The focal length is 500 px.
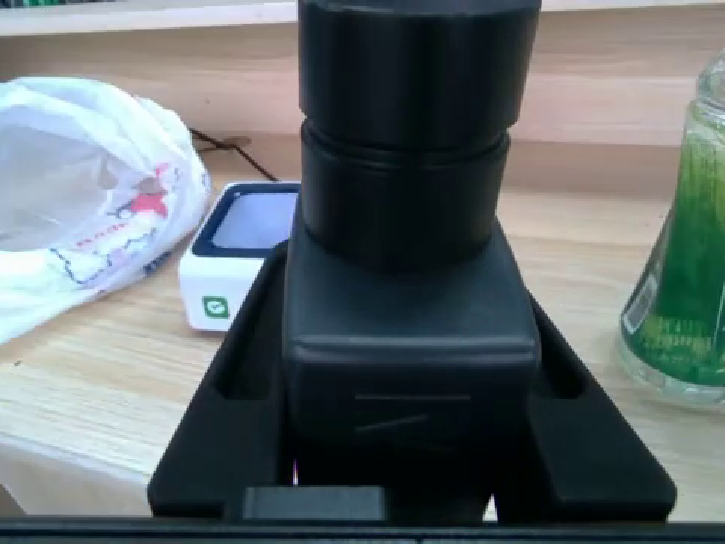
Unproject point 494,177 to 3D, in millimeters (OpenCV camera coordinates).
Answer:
(21, -15, 77)

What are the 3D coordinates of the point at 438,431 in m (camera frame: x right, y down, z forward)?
(0.012, 0.025, 0.076)

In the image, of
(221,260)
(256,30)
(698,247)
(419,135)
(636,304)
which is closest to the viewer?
(419,135)

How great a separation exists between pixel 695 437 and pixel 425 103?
283 millimetres

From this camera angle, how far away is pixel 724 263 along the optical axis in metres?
0.236

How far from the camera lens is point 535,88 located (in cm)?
57.0

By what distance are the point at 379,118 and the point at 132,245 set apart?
0.384 metres

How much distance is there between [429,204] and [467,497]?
0.170 feet

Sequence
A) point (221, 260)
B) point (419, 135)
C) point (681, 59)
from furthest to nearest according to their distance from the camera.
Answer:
point (681, 59) → point (221, 260) → point (419, 135)

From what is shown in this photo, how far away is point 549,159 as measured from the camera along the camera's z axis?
0.546 metres

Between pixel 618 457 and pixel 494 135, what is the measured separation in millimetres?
50

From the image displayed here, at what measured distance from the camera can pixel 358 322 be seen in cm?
7.2

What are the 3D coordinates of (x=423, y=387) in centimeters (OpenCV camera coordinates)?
(0.9, 1.7, 7.1)

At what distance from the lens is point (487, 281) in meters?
0.079

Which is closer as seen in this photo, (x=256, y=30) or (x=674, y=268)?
(x=674, y=268)

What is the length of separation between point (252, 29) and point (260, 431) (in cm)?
66.0

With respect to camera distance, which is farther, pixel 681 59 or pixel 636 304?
pixel 681 59

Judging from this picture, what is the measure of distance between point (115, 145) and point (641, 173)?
0.557 m

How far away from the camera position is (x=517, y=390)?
73mm

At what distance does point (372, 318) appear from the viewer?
72 mm

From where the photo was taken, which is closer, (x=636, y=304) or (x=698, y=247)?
(x=698, y=247)

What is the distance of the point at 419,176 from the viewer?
0.071m

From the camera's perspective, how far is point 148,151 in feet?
1.754
